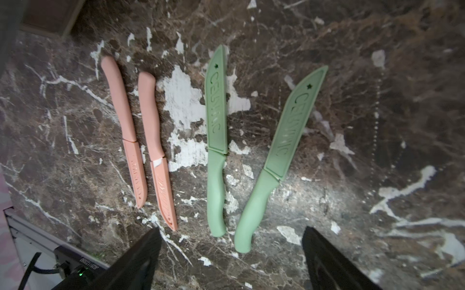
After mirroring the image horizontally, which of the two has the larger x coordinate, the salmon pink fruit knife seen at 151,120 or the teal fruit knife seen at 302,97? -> The salmon pink fruit knife.
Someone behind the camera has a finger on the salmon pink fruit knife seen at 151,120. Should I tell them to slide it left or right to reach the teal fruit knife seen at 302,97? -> Right.
